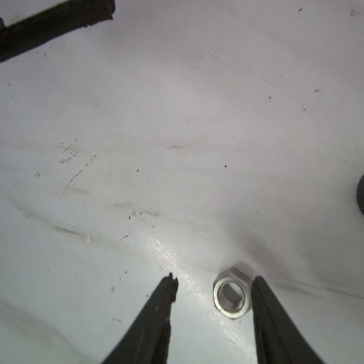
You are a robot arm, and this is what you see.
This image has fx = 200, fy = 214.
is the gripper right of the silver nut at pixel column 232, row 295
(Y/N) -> N.
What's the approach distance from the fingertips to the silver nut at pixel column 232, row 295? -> 2.4 cm.
